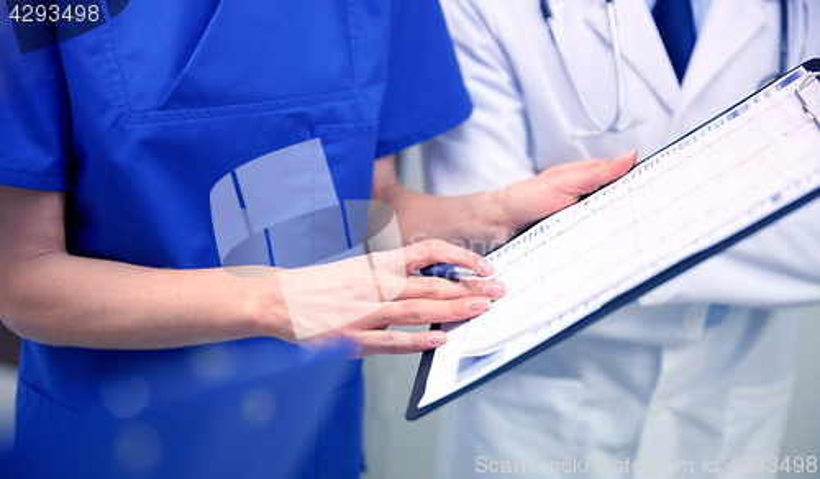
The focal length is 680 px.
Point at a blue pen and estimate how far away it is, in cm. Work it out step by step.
Position in the image: (448, 271)
Edges: (420, 269), (478, 274)
Size in the image = sqrt((478 - 420)^2 + (274 - 269)^2) = 58 px
True size ≈ 4.2 cm
Depth = focal length * true size / size in the image = 680 * 4.2 / 58 = 49.2 cm
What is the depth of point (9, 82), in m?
0.439
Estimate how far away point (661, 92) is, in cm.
61.1
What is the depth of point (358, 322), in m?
0.477
